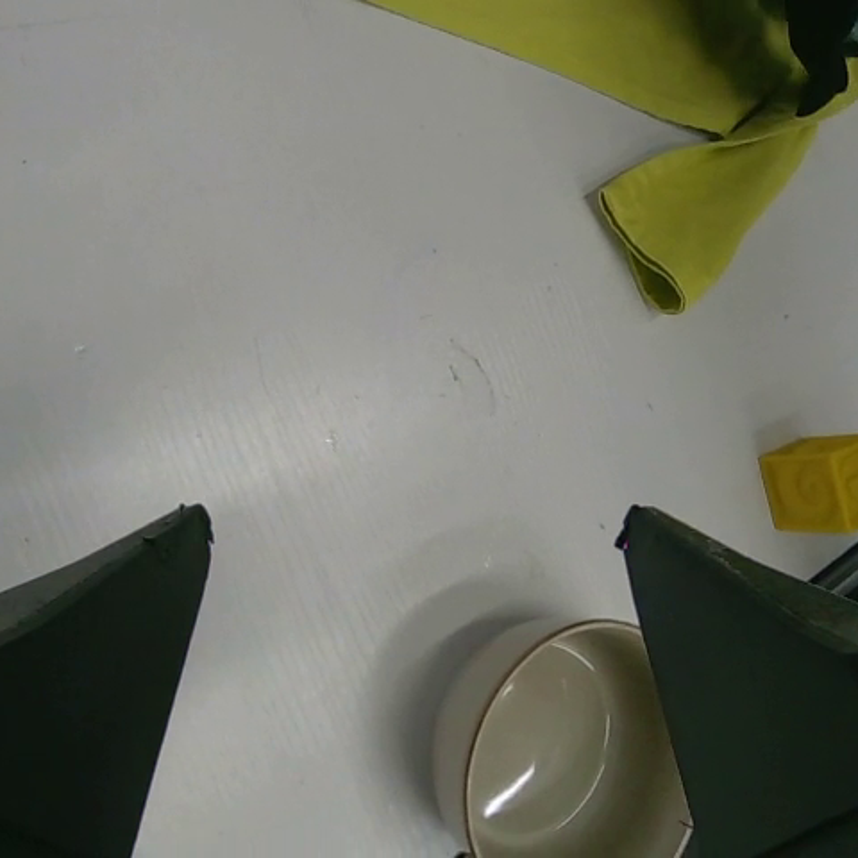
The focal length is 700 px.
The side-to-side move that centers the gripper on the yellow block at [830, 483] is 0.260 m right.
